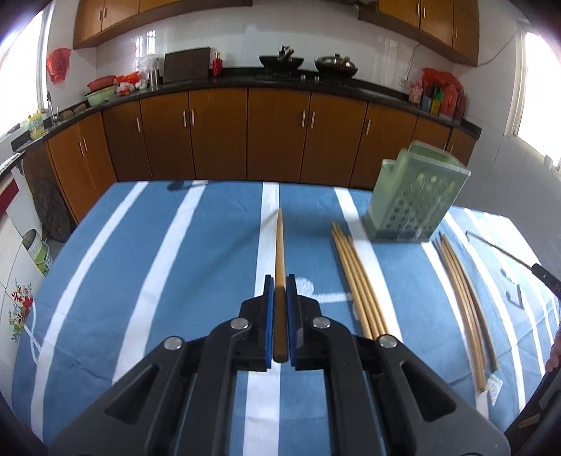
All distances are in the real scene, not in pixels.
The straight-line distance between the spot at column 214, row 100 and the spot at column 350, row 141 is 920 millimetres.
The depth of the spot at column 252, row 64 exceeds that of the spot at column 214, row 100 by 266 millimetres.
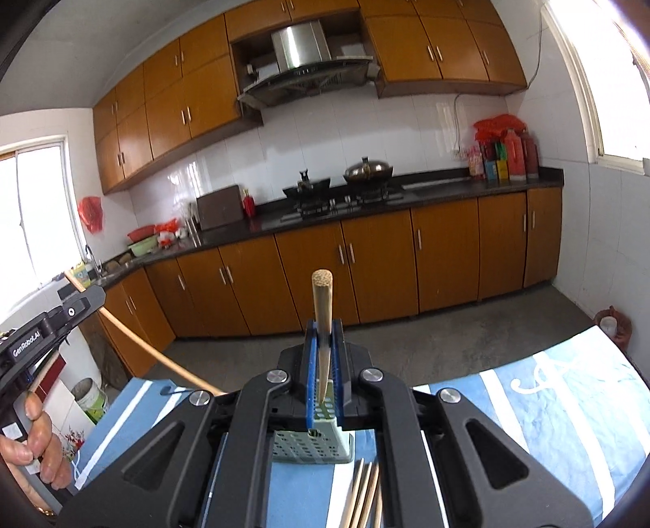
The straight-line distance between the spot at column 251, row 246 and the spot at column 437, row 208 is 1066 millimetres.
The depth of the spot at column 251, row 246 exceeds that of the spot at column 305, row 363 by 1337 millimetres.
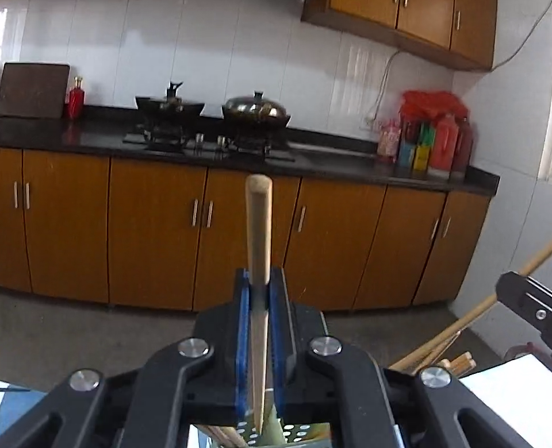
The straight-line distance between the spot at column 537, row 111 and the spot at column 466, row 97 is 594 millimetres.
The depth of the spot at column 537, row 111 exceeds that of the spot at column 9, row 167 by 307 millimetres.
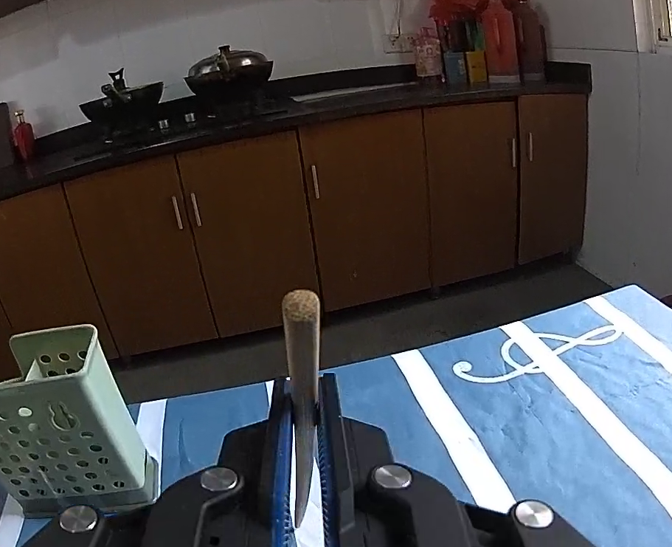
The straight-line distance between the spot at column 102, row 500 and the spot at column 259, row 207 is 1178 millimetres.
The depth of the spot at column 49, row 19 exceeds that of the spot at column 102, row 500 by 1120 millimetres.
